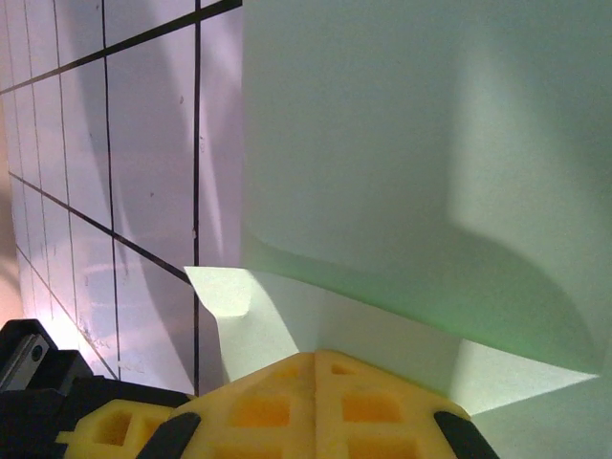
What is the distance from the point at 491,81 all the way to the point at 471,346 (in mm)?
48

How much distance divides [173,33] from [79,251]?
20.3cm

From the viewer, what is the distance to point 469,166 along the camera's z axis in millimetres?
70

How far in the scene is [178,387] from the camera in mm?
180

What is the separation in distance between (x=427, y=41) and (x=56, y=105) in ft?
1.002

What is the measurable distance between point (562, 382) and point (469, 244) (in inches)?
1.08

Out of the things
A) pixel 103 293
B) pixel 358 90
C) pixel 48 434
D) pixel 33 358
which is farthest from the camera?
pixel 103 293

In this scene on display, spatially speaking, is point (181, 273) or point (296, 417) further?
point (181, 273)

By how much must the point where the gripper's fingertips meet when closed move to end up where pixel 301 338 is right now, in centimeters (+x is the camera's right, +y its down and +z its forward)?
(-0.3, -0.6, 1.0)

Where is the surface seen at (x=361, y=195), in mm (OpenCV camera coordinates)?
(13, -9, 88)

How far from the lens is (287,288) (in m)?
0.106

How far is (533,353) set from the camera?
6.5cm

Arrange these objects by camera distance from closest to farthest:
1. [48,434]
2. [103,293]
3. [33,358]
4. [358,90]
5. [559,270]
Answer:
[559,270], [358,90], [48,434], [33,358], [103,293]

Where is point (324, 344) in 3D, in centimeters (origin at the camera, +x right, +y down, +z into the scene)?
(0.5, 2.8, 9.7)

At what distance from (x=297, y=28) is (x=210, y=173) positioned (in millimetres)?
60

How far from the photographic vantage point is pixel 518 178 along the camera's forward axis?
64 millimetres

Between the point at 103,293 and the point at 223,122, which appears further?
the point at 103,293

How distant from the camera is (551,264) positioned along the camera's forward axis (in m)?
0.062

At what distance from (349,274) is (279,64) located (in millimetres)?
61

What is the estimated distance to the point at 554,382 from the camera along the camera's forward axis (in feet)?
0.207

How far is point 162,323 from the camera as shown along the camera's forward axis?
0.184 m

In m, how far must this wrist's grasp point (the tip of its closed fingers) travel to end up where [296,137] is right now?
0.061

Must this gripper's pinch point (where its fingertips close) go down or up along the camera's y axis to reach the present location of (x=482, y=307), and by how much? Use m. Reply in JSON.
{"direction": "up", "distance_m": 0.020}

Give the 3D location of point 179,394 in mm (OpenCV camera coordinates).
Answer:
(-46, 58, 135)

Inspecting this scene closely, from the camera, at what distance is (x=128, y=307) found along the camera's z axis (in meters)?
0.217

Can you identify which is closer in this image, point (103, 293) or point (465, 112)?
point (465, 112)

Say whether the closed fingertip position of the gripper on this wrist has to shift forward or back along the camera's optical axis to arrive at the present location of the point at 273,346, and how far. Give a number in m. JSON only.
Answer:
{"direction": "forward", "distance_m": 0.019}
